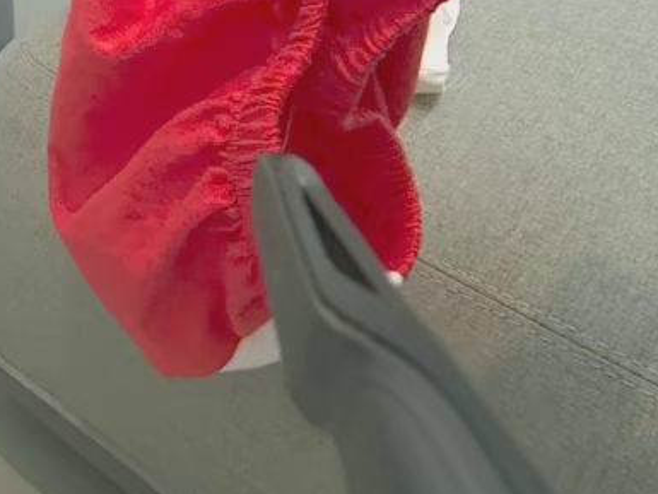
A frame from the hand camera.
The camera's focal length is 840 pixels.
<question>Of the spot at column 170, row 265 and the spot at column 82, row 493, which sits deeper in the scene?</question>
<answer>Of the spot at column 170, row 265 and the spot at column 82, row 493, the one farther from the camera is the spot at column 82, row 493.</answer>
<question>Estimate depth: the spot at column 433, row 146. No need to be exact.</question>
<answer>Looking through the camera, the spot at column 433, row 146 is about 43cm away.</answer>
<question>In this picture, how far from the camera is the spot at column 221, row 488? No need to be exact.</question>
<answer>The range from the camera to the spot at column 221, row 488 is 48cm.</answer>
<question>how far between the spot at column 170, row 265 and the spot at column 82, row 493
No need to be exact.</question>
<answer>The Euclidean distance from the spot at column 170, row 265 to the spot at column 82, row 493 measures 43cm.</answer>
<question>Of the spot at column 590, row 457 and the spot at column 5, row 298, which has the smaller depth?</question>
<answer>For the spot at column 590, row 457 versus the spot at column 5, row 298, closer to the camera is the spot at column 590, row 457.</answer>
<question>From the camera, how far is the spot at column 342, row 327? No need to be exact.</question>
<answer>In camera coordinates, the spot at column 342, row 327 has a depth of 9cm.</answer>
